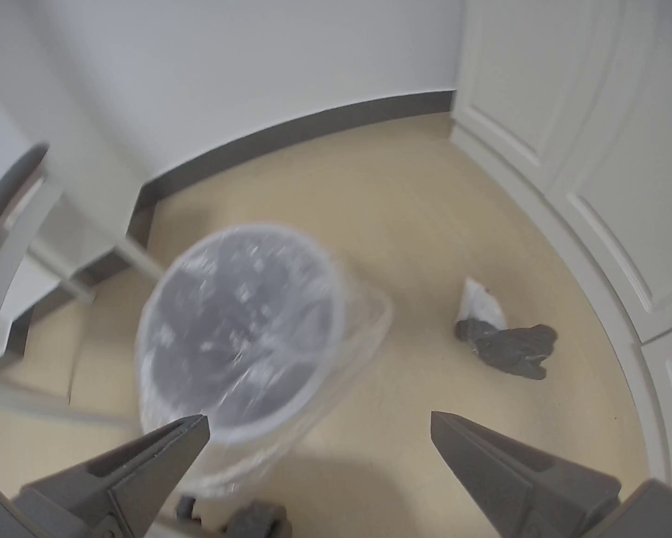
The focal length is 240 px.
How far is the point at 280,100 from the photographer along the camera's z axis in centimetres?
68.1

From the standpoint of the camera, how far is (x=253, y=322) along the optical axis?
12.24 inches

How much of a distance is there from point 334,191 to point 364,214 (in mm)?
126

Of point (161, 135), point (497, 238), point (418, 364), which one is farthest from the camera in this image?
point (161, 135)

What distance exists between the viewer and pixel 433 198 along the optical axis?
61.4 centimetres

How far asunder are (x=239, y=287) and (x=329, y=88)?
2.424ft

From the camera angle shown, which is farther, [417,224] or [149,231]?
[149,231]

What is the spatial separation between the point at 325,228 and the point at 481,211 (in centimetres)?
40.9

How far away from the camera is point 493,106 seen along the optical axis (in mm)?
517

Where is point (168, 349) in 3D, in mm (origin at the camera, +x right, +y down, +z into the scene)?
(-192, 88, 226)

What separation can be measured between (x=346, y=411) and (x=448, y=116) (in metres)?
1.090

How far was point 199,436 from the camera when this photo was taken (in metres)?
0.071

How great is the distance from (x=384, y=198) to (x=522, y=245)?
1.206 feet

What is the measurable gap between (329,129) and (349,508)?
1.040m

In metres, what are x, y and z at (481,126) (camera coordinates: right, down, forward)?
(0.417, -0.412, 0.589)

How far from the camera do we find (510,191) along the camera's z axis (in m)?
0.595

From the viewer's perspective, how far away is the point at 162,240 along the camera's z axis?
647 mm

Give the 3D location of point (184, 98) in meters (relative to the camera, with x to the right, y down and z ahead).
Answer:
(-0.428, -0.519, 0.554)

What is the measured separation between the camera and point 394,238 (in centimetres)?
55.5

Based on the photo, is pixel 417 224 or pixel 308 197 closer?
pixel 417 224

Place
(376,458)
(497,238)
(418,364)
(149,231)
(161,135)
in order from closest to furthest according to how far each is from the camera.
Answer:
(376,458), (418,364), (497,238), (161,135), (149,231)

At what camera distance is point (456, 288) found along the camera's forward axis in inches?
18.58

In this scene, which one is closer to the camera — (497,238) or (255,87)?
(497,238)
